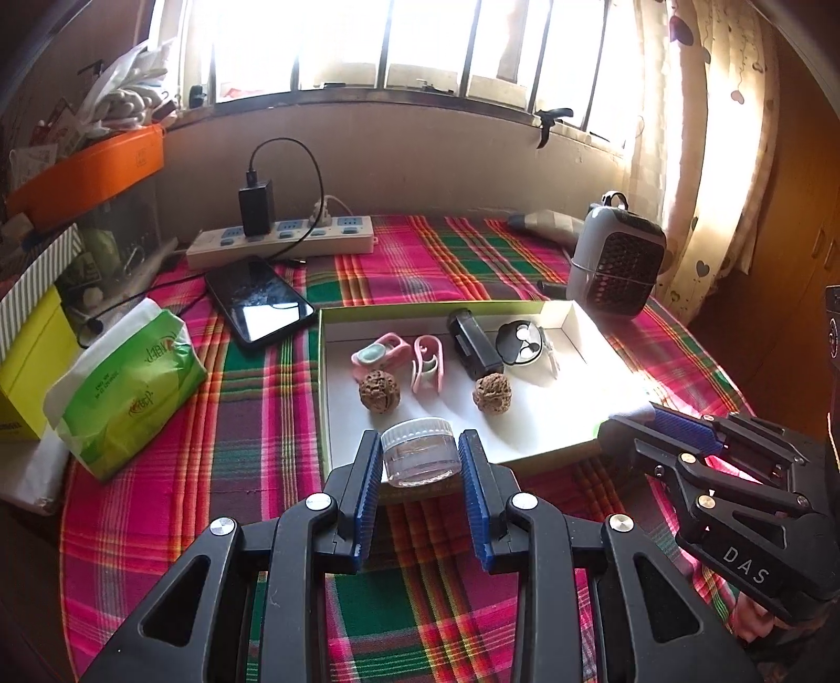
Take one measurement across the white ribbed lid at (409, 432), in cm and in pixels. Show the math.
Real size: about 2.5 cm
Opposite edges: (381, 437), (450, 425)
Size in the image = sqrt((450 - 381)^2 + (437 - 425)^2) = 70 px
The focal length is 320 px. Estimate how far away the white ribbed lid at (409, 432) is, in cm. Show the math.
Distance from the camera = focal length * real size / size in the image = 320 * 2.5 / 70 = 11.4 cm
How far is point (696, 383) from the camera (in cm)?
28.9
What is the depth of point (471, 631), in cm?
12.5
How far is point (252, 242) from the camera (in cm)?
34.9
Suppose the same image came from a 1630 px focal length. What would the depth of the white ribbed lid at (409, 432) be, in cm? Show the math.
Distance from the camera = focal length * real size / size in the image = 1630 * 2.5 / 70 = 58.2 cm
